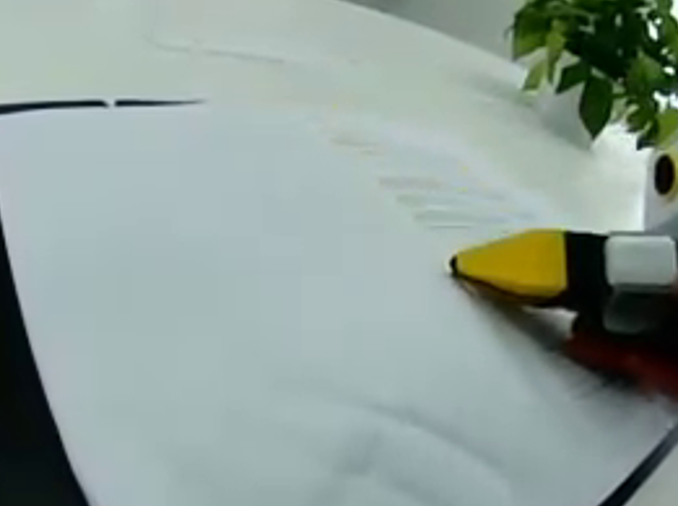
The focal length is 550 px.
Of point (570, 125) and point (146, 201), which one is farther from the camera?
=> point (570, 125)
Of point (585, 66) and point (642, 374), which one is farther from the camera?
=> point (585, 66)
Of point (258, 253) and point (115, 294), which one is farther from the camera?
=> point (258, 253)
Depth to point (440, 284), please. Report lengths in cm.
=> 25.0 centimetres
